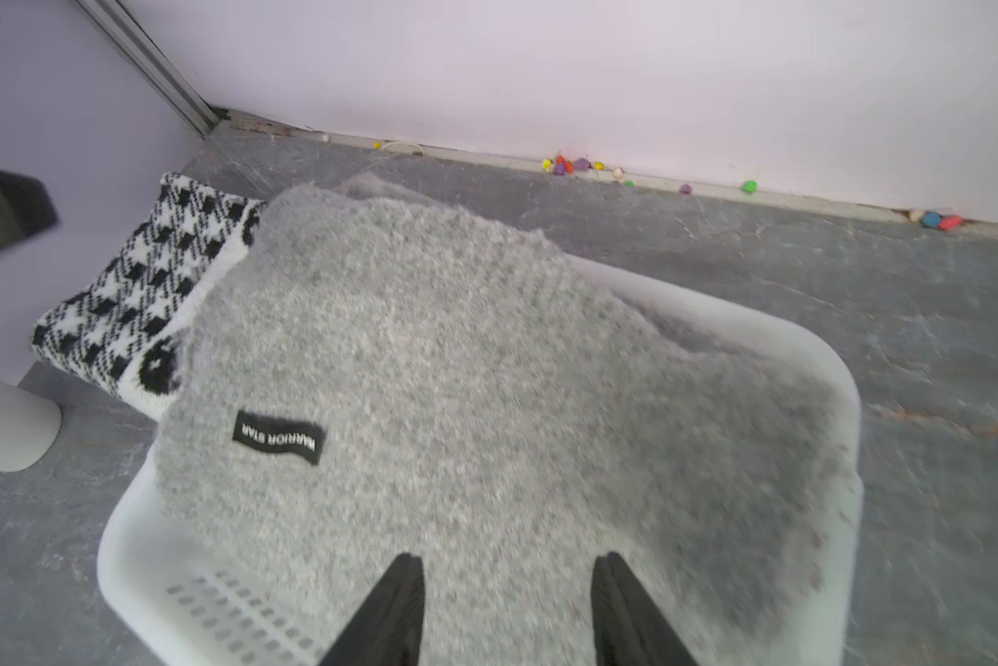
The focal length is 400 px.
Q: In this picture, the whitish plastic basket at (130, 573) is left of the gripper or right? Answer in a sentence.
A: Compared with the jaws, the whitish plastic basket at (130, 573) is off to the left.
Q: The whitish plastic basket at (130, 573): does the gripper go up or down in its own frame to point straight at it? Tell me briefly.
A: You'd move down.
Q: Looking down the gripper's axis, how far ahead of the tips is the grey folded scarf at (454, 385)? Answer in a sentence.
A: For the fingertips to be even with the grey folded scarf at (454, 385), the arm must advance 0.106 m.
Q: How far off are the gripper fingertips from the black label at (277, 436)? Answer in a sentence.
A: The distance from the fingertips to the black label at (277, 436) is 0.166 m.
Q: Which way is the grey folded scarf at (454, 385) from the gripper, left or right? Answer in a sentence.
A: The grey folded scarf at (454, 385) lies to the gripper's left.
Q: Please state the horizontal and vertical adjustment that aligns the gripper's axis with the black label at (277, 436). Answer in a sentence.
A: Move the gripper 0.120 m to the left and 0.040 m down.
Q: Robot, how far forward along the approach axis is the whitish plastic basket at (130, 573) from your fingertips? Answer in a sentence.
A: Measured along the approach axis, the fingertips are short of the whitish plastic basket at (130, 573) by 0.080 m.
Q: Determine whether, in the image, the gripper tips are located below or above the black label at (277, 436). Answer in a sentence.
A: In the image, the gripper tips are below the black label at (277, 436).
